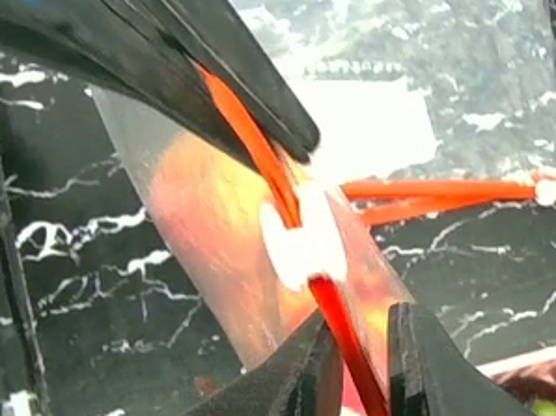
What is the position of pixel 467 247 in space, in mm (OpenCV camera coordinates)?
(134, 28, 506)

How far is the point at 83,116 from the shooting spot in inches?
22.40

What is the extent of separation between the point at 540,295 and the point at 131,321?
11.03 inches

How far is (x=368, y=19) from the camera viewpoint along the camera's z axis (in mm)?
571

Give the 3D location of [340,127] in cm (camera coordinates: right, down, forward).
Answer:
(4.7, -5.9, 54.2)

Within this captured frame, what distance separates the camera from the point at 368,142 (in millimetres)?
536

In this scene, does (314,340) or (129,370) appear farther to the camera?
(129,370)

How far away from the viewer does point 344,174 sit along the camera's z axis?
0.53m

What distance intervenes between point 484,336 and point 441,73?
20.2cm

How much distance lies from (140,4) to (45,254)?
45.8 centimetres

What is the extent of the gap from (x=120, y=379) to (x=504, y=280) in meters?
0.27

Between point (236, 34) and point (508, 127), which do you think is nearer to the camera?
point (236, 34)

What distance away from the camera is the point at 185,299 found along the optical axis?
516 mm

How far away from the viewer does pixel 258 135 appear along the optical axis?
11.4 centimetres

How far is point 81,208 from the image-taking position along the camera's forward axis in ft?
1.79

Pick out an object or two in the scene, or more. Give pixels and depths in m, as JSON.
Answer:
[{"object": "zipper", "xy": [273, 176], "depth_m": 0.115}]

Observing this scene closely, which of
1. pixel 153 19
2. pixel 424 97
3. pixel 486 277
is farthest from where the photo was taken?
pixel 424 97

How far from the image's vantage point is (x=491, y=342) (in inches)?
19.01
